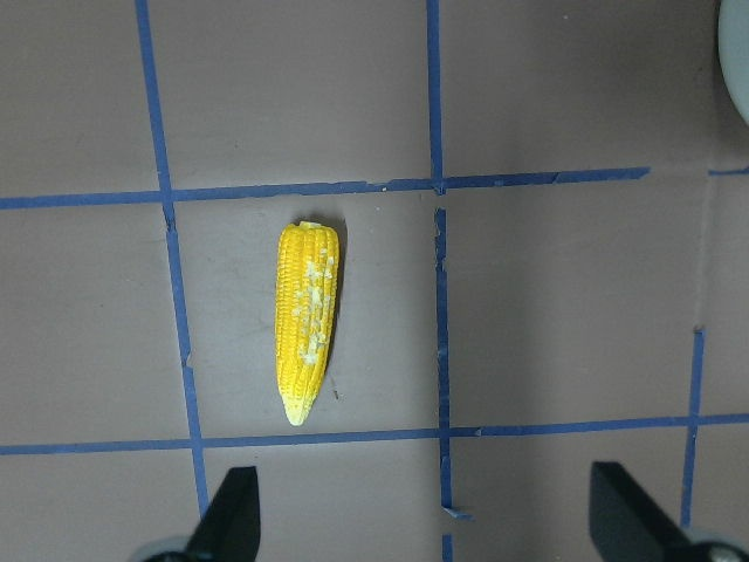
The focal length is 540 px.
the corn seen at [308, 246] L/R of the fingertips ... Left.
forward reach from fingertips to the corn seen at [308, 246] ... 29 centimetres.
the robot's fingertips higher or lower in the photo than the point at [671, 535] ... Higher.
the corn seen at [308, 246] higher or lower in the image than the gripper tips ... Higher.
